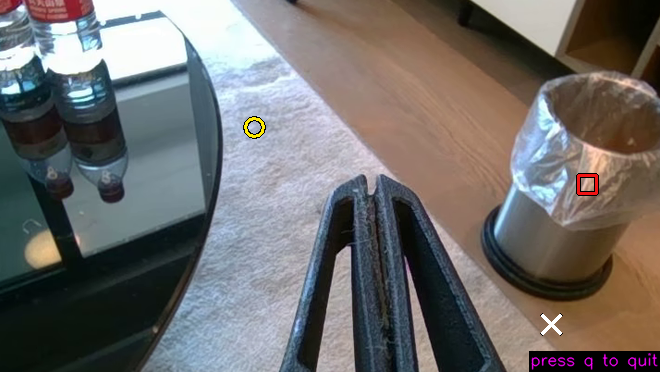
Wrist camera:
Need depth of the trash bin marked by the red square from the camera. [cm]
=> Approximately 80.2 centimetres
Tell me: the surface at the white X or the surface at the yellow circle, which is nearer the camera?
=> The surface at the white X
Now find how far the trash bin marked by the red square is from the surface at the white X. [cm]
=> Approximately 28.6 centimetres
